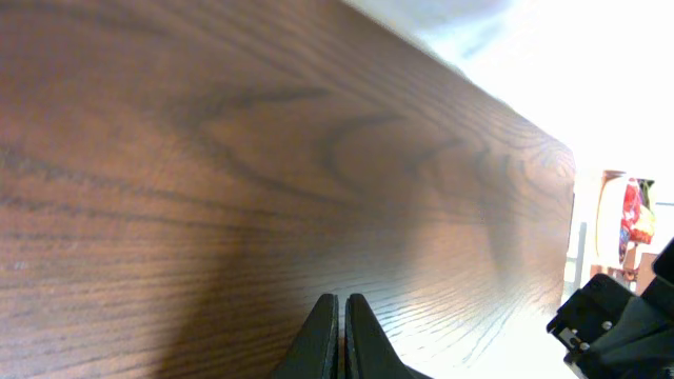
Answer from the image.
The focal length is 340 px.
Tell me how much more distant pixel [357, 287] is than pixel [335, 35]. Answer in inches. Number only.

1.5

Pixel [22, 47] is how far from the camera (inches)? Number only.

5.0

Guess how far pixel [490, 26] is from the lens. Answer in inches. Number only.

11.5

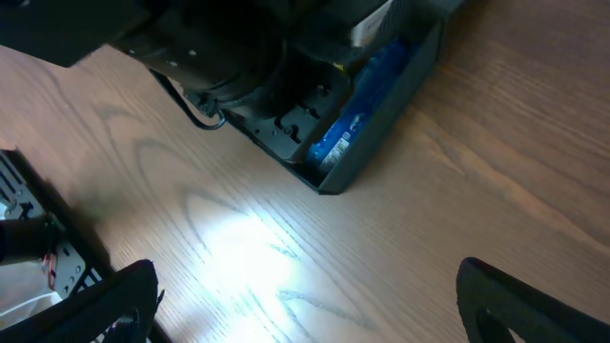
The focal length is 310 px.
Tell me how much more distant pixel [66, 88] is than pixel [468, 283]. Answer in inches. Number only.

17.2

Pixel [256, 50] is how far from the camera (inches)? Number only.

5.7

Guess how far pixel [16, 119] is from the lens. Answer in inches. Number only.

22.0

